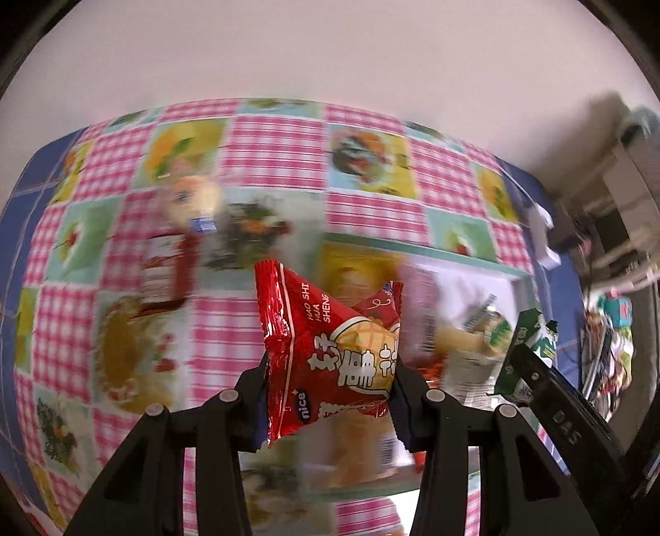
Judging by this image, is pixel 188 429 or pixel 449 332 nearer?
pixel 188 429

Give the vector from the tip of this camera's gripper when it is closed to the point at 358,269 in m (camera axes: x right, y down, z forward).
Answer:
(0.022, -0.045, 0.057)

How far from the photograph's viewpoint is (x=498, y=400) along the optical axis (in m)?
0.189

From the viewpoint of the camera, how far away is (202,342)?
0.637 ft

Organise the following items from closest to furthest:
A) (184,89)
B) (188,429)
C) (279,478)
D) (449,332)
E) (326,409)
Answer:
(188,429)
(326,409)
(279,478)
(449,332)
(184,89)

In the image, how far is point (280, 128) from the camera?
0.278 metres

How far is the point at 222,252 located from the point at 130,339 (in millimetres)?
125

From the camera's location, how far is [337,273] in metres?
0.196

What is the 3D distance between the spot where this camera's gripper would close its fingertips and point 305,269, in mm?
116

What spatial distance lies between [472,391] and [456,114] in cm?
40.8

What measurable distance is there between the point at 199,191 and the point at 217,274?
3.04 inches

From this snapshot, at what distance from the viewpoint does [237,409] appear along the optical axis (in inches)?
2.72

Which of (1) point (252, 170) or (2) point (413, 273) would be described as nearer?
(2) point (413, 273)

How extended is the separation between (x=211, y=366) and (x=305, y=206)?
18.0 centimetres

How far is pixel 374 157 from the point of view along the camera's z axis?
0.294 m

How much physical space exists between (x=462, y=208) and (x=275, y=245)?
25.4cm

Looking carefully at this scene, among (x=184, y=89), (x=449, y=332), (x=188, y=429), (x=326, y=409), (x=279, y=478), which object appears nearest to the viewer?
(x=188, y=429)

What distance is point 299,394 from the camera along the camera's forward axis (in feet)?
0.268

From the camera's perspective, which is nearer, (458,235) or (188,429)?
(188,429)

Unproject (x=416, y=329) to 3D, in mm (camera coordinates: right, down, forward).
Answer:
(71, 38, 196)

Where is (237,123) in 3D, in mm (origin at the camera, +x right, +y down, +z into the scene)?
(-119, -208, 268)

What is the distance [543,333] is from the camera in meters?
0.136

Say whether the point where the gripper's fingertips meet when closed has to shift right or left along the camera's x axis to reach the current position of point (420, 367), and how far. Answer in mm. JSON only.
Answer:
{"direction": "right", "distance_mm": 77}

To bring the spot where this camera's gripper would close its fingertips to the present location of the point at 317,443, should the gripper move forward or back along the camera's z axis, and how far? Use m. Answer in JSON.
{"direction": "forward", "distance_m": 0.053}

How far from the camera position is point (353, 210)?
0.872 feet

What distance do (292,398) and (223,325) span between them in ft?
0.474

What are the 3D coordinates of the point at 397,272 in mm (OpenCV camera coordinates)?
(58, -9, 211)
